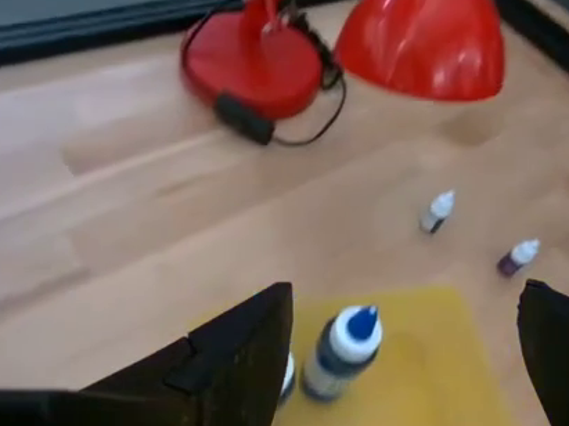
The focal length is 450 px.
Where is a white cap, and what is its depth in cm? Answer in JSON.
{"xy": [525, 252], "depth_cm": 39.8}
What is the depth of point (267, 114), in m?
0.44
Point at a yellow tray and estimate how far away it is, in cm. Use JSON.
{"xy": [417, 417], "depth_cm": 32.5}
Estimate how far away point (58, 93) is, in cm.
40.2
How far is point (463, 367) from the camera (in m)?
0.36
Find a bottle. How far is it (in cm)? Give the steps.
Location: (349, 342)
Opposite edges: (319, 339), (367, 364)
Size in the image = sqrt((367 - 319)^2 + (364 - 339)^2) = 54 px
Physical size: about 3.0 cm
Depth = focal length * physical size / size in the image = 450 * 3.0 / 54 = 25.0 cm
